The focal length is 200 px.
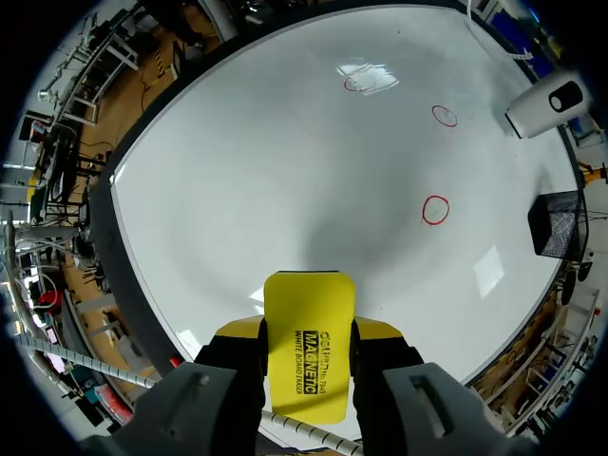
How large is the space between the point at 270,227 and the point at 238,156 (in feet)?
0.265

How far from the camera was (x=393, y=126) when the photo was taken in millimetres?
168

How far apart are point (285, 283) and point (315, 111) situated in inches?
6.61

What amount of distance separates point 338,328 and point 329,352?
1.4 centimetres

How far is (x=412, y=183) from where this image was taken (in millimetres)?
168

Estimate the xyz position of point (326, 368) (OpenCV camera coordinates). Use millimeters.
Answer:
(9, 70, 86)

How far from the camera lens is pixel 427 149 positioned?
165 millimetres

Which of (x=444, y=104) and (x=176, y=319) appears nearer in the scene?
(x=444, y=104)

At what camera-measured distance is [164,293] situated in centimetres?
20.0

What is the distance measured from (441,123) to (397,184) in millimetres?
99

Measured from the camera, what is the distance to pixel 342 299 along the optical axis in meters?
0.095

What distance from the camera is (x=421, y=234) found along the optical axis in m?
0.169

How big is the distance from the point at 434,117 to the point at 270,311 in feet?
0.786

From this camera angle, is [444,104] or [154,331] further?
[154,331]

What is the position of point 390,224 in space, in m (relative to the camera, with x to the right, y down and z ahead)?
(0.075, -0.007, 0.172)

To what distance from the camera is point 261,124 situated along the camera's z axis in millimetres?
181

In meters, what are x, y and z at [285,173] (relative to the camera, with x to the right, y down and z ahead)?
(-0.022, -0.055, 0.180)

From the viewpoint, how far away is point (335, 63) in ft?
0.560

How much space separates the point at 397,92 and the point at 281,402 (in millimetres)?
287

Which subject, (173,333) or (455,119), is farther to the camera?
(173,333)

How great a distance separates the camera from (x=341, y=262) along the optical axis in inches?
6.99
